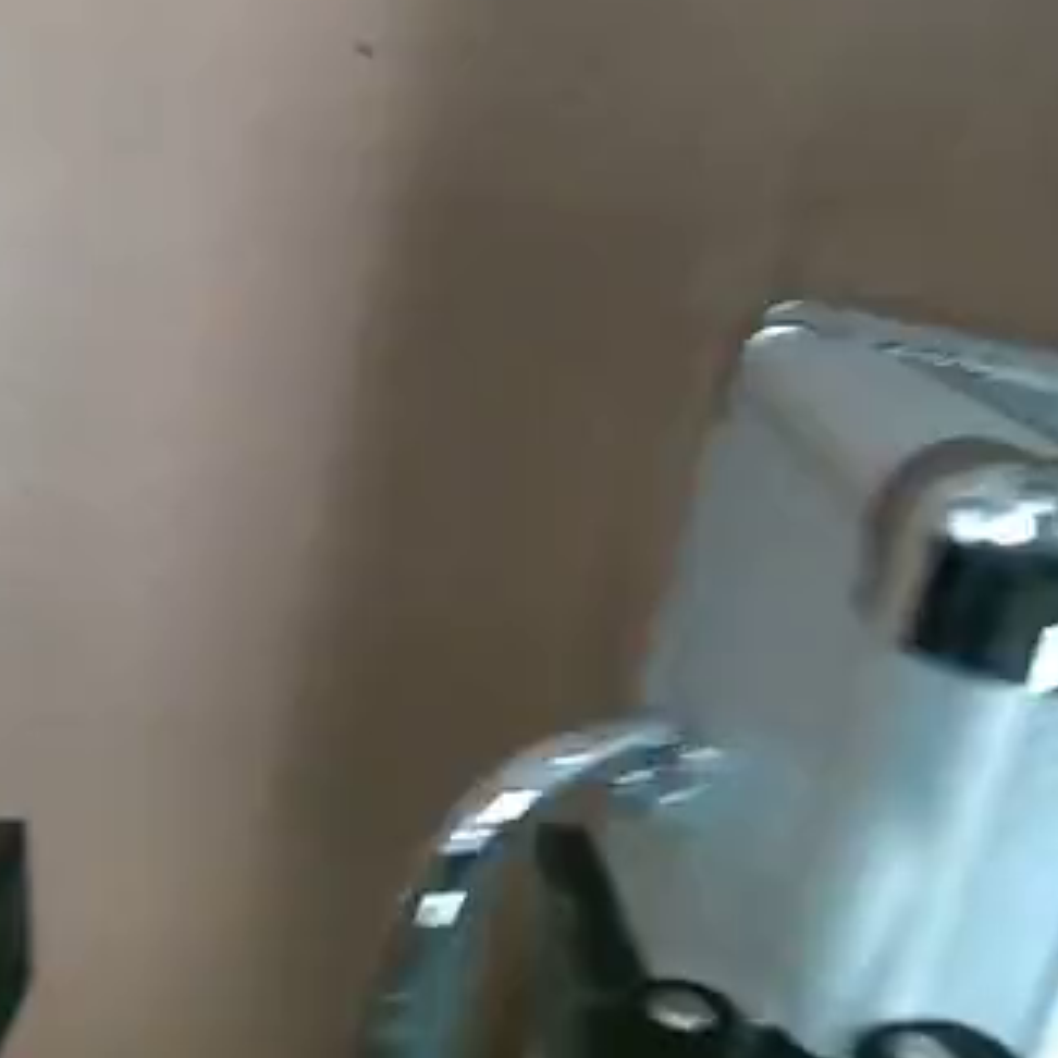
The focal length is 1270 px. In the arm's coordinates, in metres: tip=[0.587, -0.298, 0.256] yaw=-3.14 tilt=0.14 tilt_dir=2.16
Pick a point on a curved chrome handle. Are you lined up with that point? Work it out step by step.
Curved chrome handle: pixel (432, 968)
Going straight down, the gripper lands at: (277, 427)
Offset right in the picture ≈ 0.026 m
Offset up in the picture ≈ -0.051 m
Picture right, in the arm's axes = (cos(yaw), sin(yaw)) = (cos(-3.14), sin(-3.14)) = (-1.000, -0.002)
Picture up, in the arm's axes = (-sin(yaw), cos(yaw)) = (0.002, -1.000)
Move = offset right × picture right + offset up × picture up = 0.026 × (-1.000, -0.002) + (-0.051) × (0.002, -1.000) = (-0.026, 0.051) m
New position = tip + move = (0.587, -0.298) + (-0.026, 0.051) = (0.561, -0.247) m
Length of the move = √((-0.026)² + 0.051²) = 0.057 m
Lined up (within 0.02 m)? 0.057 ≥ 0.02, so no
